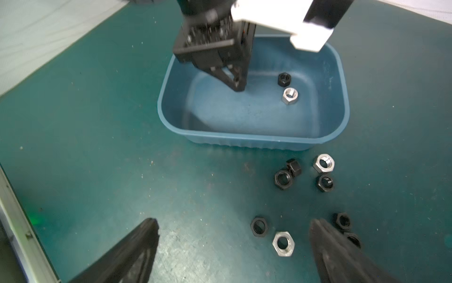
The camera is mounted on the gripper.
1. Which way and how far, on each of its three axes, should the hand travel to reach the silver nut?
right 105 mm, up 24 mm, forward 224 mm
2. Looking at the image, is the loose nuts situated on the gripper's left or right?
right
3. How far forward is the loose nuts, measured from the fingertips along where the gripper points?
122 mm
